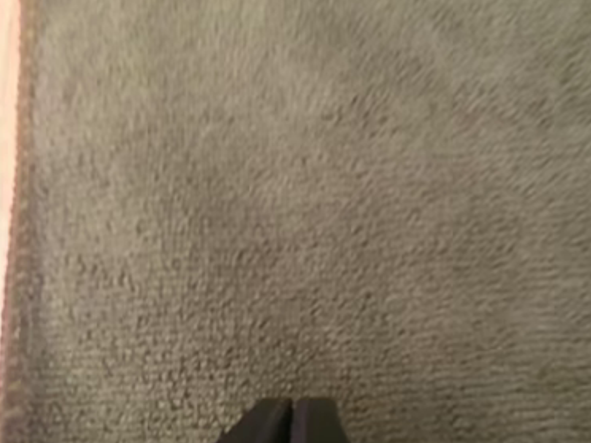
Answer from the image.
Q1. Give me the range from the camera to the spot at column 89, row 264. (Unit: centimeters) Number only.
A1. 15.5

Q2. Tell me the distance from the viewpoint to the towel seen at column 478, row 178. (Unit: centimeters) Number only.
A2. 14.1

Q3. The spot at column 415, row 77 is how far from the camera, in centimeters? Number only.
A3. 15.0

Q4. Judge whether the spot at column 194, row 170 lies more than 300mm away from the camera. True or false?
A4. false

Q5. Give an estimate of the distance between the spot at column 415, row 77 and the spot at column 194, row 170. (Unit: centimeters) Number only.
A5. 5.8

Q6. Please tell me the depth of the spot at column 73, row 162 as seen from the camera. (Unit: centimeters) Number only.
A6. 16.3

